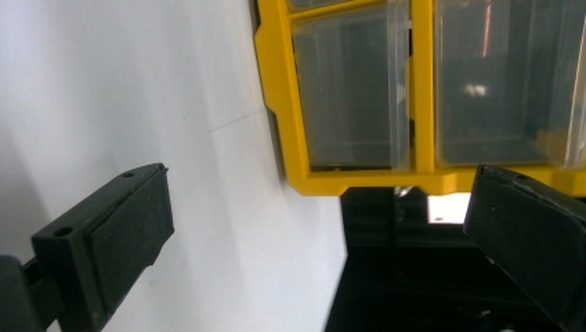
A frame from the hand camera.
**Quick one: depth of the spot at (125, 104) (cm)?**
11.8

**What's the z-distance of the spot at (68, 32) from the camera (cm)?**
9.8

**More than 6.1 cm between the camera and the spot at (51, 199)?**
yes

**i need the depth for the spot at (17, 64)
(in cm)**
8.5

